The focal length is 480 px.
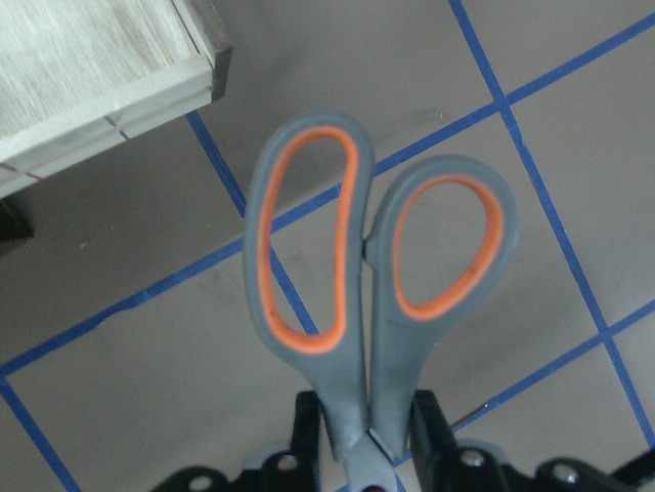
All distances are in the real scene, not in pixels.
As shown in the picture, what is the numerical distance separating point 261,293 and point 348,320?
0.088 ft

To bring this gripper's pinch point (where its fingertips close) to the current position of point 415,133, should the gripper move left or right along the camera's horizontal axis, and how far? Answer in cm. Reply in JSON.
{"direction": "right", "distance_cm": 6.1}

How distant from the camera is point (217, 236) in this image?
1.289 ft

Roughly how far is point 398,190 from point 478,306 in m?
0.32

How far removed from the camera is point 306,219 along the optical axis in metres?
0.40

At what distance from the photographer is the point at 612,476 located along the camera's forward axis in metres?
0.46

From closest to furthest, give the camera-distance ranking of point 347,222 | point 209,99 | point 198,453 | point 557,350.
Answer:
point 347,222, point 209,99, point 198,453, point 557,350

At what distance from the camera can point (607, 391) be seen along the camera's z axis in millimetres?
453

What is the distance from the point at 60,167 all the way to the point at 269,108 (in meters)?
0.17

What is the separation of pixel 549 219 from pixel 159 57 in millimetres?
345

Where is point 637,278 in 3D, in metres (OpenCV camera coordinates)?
(0.289, 0.028, 0.444)

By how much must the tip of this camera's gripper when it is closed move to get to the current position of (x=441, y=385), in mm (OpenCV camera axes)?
(90, 67, 271)

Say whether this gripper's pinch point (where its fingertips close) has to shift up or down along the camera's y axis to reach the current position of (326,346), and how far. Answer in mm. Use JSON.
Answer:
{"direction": "up", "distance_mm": 29}

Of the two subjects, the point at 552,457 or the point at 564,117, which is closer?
the point at 564,117

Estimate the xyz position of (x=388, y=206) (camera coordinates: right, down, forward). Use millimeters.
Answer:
(17, -12, 136)

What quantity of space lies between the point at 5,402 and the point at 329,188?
31.7 centimetres

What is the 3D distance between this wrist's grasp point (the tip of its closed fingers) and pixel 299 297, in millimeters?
250

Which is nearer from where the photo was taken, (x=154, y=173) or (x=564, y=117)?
(x=154, y=173)

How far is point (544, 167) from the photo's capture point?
42.2cm

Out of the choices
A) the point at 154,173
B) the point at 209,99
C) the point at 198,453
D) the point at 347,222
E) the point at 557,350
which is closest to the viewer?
the point at 347,222

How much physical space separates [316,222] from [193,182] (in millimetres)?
106

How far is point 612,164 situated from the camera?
16.90 inches

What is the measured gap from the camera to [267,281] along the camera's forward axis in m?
0.14

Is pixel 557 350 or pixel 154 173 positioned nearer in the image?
pixel 154 173

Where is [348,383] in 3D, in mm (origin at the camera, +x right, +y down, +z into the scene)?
(6, 41, 143)

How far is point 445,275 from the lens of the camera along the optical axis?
0.42 metres

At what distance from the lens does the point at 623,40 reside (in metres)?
0.42
